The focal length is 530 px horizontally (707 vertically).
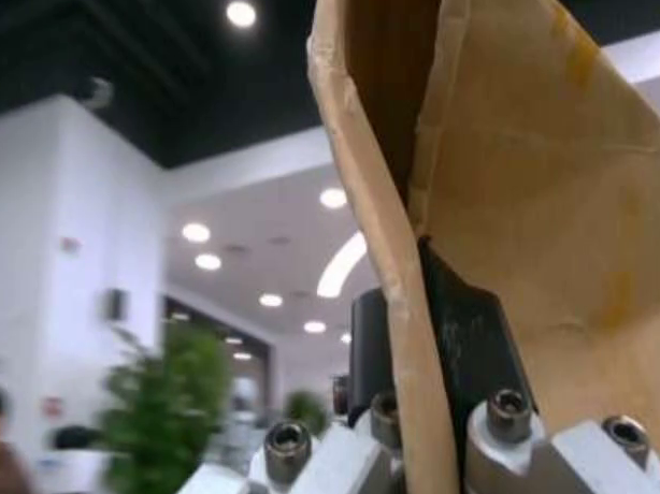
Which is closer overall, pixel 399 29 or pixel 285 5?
pixel 399 29

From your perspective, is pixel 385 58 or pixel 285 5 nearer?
pixel 385 58

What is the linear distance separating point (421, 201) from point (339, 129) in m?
0.06

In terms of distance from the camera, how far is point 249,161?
16.631 ft

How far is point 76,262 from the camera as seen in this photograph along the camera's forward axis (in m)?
4.25

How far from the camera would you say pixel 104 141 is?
476.5cm

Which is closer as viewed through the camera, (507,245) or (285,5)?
(507,245)

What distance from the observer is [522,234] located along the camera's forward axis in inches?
7.21

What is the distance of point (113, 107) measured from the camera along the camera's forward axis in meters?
4.88

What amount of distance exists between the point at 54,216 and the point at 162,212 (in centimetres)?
124.0

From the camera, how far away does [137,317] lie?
4715 mm

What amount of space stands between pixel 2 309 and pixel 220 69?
2.47 metres

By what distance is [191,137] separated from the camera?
17.671 feet

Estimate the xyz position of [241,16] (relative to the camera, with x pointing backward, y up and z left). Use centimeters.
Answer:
(-474.2, 151.8, 76.6)

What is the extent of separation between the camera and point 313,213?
211.39 inches

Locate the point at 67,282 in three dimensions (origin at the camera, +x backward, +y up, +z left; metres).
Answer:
(-4.125, -0.210, 1.990)

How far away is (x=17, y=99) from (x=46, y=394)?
2.03 m
